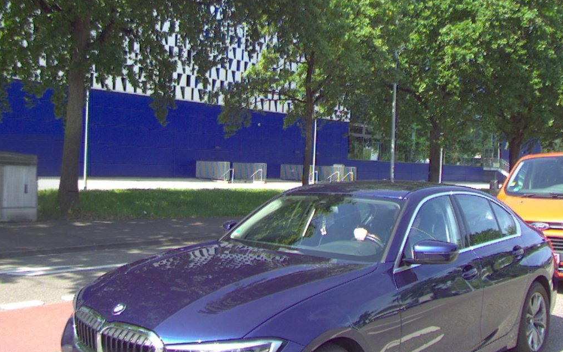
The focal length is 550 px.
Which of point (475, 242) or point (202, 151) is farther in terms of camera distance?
point (202, 151)

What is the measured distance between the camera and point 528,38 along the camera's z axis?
91.0ft

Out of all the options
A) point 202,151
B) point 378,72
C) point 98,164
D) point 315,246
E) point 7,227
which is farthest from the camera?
point 202,151

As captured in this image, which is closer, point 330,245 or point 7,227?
point 330,245

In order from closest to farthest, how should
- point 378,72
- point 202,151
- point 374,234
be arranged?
point 374,234 → point 378,72 → point 202,151

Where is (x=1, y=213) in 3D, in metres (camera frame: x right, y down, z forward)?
(-6.46, 0.84, 12.11)

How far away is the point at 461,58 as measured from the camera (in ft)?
77.8

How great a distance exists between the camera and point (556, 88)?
2777 centimetres

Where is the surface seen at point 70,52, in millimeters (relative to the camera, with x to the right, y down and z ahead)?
(-5637, -3165, 14187)

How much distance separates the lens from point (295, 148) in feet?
139

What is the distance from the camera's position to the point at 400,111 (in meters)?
28.0

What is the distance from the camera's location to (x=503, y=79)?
27.2 metres

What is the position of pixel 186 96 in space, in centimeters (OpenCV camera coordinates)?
(-598, -478, 3417)

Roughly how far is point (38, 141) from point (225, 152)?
13.1 meters

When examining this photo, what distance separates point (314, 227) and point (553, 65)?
23.6 metres

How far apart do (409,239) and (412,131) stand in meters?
22.5

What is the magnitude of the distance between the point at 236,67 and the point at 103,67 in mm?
24072

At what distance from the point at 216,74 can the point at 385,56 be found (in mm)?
18480

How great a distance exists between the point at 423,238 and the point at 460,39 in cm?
2174

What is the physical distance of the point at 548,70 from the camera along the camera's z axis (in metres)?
25.3

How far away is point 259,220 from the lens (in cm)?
460

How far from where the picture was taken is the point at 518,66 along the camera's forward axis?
2477 centimetres

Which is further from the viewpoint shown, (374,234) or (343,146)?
(343,146)
